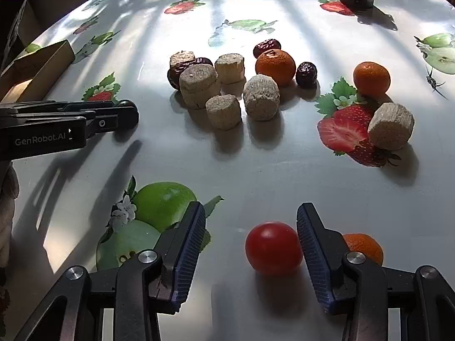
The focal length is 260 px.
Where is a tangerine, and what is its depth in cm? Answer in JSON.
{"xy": [277, 64], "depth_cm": 20.4}
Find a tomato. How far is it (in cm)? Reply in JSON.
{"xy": [274, 253], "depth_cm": 10.7}
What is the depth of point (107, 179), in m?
0.178
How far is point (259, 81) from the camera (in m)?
0.190
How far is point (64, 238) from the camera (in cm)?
14.7
